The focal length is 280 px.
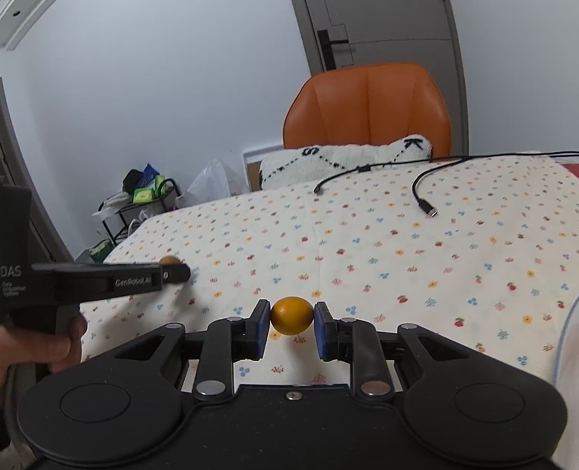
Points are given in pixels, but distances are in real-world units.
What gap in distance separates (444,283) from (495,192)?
17.8 centimetres

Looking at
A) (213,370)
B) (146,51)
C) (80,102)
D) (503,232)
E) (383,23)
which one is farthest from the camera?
(80,102)

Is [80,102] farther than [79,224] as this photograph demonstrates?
No

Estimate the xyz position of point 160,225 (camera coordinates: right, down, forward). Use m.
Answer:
(-0.209, -0.016, 0.423)

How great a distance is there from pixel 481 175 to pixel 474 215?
0.113m

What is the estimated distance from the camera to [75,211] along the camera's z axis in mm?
1996

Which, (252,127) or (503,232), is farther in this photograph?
(252,127)

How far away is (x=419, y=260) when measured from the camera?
215 millimetres

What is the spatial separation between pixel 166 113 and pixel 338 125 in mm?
1268

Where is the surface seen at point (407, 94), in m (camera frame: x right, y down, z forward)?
(0.313, -0.377, 0.636)

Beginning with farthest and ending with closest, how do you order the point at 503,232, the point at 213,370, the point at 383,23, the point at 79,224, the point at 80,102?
1. the point at 79,224
2. the point at 80,102
3. the point at 383,23
4. the point at 503,232
5. the point at 213,370

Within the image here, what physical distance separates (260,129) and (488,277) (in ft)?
5.142

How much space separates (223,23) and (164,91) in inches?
21.81

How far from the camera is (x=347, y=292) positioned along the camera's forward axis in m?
0.208

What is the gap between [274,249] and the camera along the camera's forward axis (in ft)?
0.929

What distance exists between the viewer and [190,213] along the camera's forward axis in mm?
435

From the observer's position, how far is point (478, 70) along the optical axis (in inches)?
40.75

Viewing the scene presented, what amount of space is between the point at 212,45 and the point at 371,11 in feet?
2.982

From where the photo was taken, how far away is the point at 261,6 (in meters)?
1.160

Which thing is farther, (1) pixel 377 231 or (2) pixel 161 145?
(2) pixel 161 145

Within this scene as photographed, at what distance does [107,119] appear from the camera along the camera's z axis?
1553mm

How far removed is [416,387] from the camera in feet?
0.172

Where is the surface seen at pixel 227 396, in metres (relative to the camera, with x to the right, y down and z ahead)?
(-0.014, 0.036, 0.054)
